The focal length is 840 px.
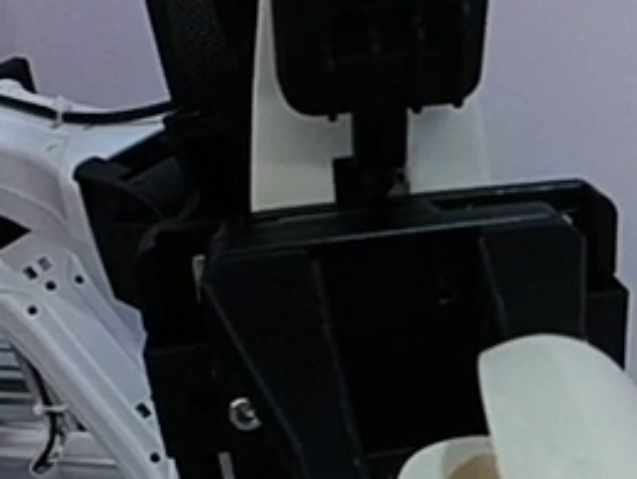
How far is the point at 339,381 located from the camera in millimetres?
128

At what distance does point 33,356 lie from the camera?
0.469 meters

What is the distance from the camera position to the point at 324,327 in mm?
138

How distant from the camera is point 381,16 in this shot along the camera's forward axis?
14.8cm

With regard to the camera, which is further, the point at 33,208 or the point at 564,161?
the point at 564,161

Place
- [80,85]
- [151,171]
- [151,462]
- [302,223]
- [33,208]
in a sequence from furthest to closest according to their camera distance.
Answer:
[80,85] > [151,462] > [33,208] > [151,171] > [302,223]

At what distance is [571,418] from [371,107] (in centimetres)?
9.1

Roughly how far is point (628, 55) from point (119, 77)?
0.340 m

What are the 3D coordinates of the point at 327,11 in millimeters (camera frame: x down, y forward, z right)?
(-40, 146, 1)

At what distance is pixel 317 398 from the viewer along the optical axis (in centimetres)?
12.5

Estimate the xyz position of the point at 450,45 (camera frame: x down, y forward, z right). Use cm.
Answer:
(-3.6, 15.1, 2.3)

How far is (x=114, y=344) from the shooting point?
18.15 inches

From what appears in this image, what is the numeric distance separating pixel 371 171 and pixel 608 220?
0.052 m

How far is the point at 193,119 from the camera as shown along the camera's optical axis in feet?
0.845

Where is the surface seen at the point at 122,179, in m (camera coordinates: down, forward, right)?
(-0.022, 0.305, -0.072)

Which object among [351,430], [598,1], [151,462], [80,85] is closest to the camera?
[351,430]

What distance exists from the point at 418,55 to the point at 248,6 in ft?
0.259

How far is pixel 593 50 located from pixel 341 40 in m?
0.395

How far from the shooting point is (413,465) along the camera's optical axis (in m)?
0.102

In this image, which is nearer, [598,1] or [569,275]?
[569,275]

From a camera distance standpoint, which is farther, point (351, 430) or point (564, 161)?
point (564, 161)

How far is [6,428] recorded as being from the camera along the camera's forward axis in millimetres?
754

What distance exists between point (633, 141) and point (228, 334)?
448mm
